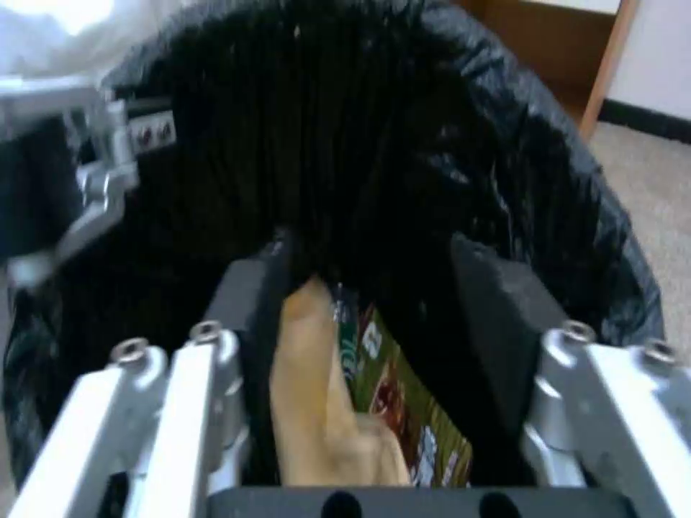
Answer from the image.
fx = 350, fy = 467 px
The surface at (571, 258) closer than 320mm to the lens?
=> Yes
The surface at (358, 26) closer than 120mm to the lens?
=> No
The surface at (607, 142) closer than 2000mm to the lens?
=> Yes
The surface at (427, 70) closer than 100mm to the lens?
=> No
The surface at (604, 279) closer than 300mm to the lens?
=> Yes
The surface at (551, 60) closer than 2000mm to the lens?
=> Yes
